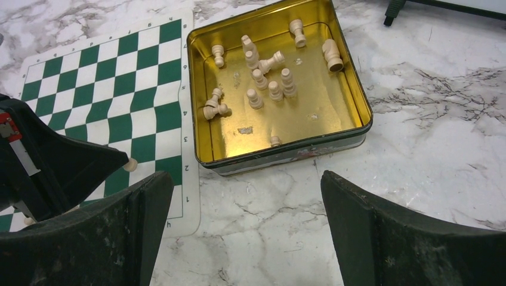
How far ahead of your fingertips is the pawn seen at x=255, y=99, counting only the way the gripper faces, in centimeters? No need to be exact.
Approx. 15 cm.
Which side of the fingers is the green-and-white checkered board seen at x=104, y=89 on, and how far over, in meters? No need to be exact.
About 0.22 m left, I think.
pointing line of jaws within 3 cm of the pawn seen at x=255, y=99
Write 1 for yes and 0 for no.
0
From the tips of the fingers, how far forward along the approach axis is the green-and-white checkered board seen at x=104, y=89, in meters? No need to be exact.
0.23 m along the approach axis.
